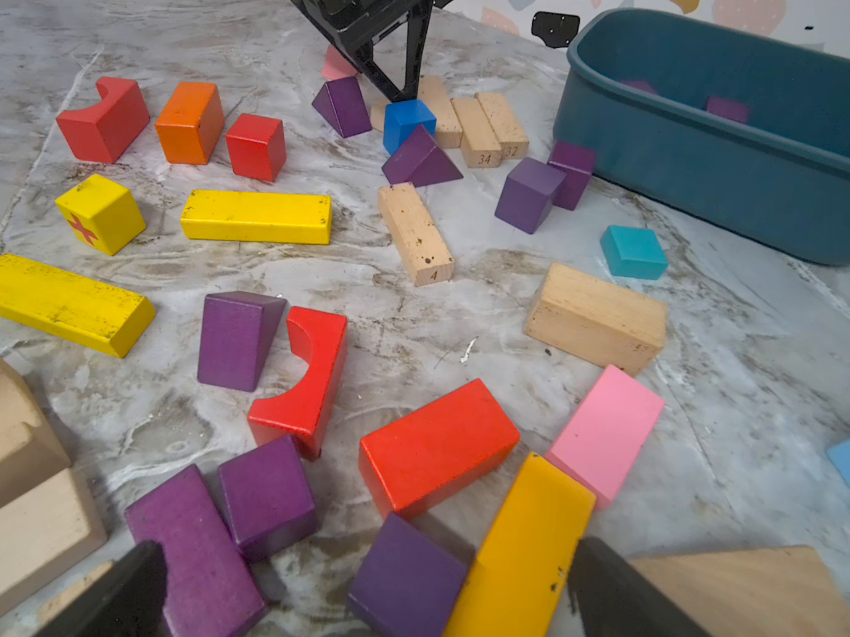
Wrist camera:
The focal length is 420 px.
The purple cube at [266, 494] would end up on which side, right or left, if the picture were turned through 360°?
left
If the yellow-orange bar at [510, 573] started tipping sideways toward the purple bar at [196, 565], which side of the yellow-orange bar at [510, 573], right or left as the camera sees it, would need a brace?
left
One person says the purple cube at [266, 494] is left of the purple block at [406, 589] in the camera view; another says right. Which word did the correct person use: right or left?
left
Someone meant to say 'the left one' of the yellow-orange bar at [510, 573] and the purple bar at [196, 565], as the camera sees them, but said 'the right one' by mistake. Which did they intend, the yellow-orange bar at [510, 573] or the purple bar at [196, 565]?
the purple bar
